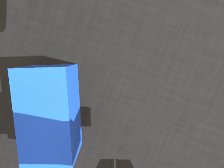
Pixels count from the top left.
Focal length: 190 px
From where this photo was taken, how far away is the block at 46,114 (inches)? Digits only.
4.2
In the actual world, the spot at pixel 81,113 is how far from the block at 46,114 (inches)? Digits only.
1.4
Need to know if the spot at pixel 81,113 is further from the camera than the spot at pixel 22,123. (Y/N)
Y
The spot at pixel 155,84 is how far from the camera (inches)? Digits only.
5.3
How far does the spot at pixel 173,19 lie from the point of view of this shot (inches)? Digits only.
5.1
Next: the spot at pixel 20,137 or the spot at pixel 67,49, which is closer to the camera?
spot at pixel 20,137
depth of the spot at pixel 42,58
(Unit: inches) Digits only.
5.3
